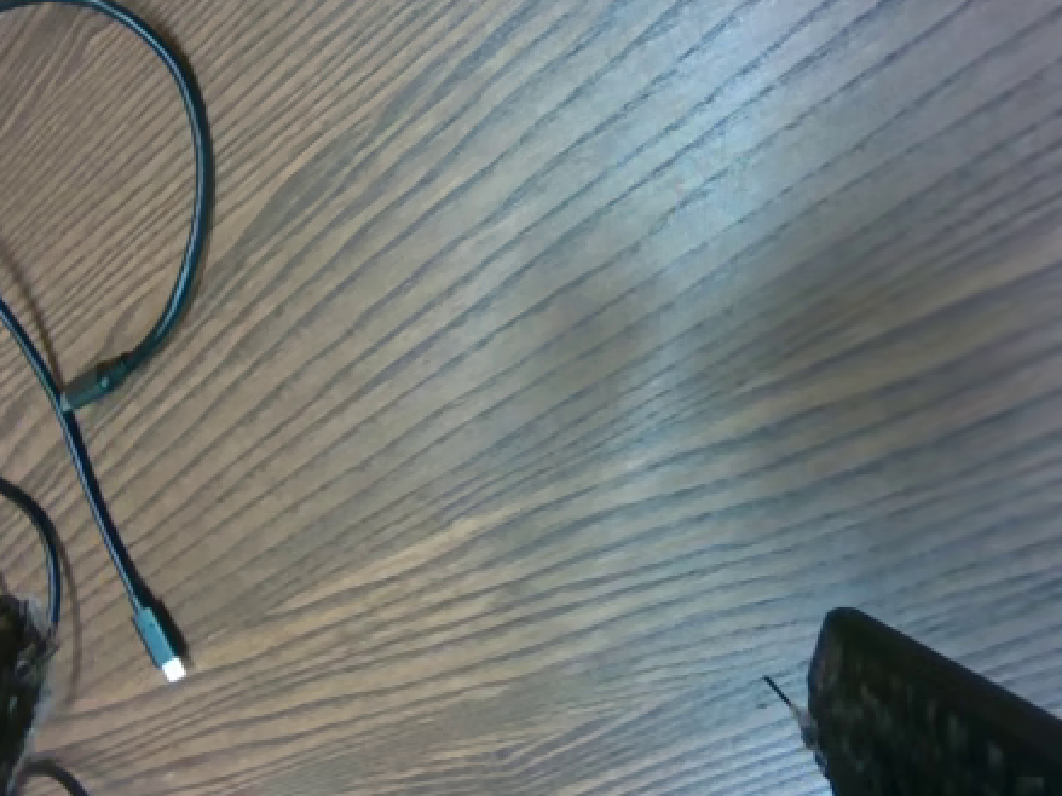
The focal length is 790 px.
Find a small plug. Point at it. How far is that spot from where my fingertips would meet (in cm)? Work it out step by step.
Where the fingertips would meet: at (434, 645), depth ≈ 9.5 cm
Small plug: at (160, 637), depth ≈ 30.2 cm
Ahead = object depth − fingertip depth = 30.2 − 9.5 = 20.7 cm
Right of the fingertips ≈ -10.6 cm
Down from the fingertips ≈ 7.3 cm
Total distance = √(ahead² + right² + down²) = √(20.7² + (-10.6)² + 7.3²) = 24.4 cm
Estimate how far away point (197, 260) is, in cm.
26.6
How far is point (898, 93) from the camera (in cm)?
17.9
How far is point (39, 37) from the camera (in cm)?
27.4
